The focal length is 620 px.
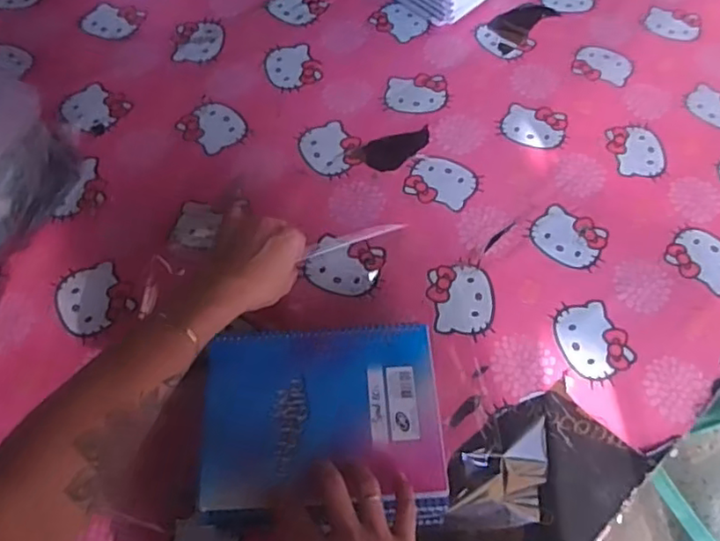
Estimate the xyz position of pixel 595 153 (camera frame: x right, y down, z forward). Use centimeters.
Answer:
(30.0, -15.1, 77.4)

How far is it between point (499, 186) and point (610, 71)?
28.0 cm

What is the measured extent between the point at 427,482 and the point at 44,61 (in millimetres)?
738

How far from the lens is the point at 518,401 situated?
61.6 centimetres

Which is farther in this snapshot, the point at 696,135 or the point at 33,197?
the point at 696,135

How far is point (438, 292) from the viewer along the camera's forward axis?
66.9 cm

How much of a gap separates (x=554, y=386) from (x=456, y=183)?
26.1 centimetres

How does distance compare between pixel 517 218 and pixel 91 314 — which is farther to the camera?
pixel 517 218

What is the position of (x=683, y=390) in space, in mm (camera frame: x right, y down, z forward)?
(325, 118, 627)

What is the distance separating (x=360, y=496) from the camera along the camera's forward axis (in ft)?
1.536

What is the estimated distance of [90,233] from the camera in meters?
0.694

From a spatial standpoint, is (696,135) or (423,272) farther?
(696,135)

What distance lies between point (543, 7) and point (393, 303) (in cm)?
56.1

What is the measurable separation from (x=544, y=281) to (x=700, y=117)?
35.9cm

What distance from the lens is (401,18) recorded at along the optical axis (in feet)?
2.915

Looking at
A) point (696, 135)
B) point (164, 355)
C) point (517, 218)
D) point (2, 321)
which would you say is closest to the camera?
point (164, 355)

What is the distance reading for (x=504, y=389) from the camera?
0.621 m

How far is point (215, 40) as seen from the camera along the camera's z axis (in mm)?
857

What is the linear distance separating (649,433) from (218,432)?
1.319 ft

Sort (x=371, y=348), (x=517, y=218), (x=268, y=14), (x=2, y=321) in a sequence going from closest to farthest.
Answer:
(x=371, y=348) < (x=2, y=321) < (x=517, y=218) < (x=268, y=14)

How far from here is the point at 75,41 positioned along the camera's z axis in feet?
2.804

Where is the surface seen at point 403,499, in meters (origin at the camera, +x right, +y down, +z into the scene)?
(0.034, 0.172, 0.485)

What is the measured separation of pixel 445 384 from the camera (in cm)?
62.1
